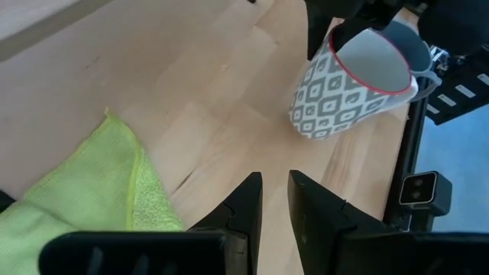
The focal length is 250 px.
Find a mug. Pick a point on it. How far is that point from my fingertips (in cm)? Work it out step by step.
Where the fingertips would meet: at (269, 183), depth ≈ 11.0 cm
Mug: at (357, 83), depth ≈ 20.7 cm
Ahead = object depth - fingertip depth = 20.7 - 11.0 = 9.7 cm
Right of the fingertips ≈ 8.3 cm
Down from the fingertips ≈ -6.6 cm
Total distance = √(ahead² + right² + down²) = √(9.7² + 8.3² + (-6.6)²) = 14.4 cm
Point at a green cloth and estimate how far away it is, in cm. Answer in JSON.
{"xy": [99, 194], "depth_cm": 22.7}
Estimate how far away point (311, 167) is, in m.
0.31
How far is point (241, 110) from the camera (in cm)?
31.1
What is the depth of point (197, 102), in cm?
29.6
